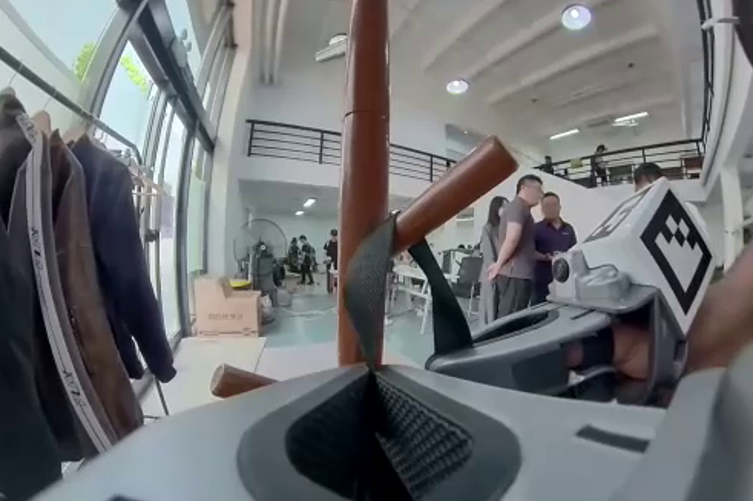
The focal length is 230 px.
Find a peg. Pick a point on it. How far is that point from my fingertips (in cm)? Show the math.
Where the fingertips would meet: pixel (380, 360), depth: about 11.0 cm
Peg: pixel (462, 184), depth: about 8.3 cm
Ahead = object depth - fingertip depth = 8.3 - 11.0 = -2.7 cm
Right of the fingertips: about 3.0 cm
Down from the fingertips: about -8.1 cm
Distance = sqrt(ahead^2 + right^2 + down^2) = sqrt((-2.7)^2 + 3.0^2 + (-8.1)^2) = 9.0 cm
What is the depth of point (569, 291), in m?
0.13
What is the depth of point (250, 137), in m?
4.22
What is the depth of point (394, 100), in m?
4.93
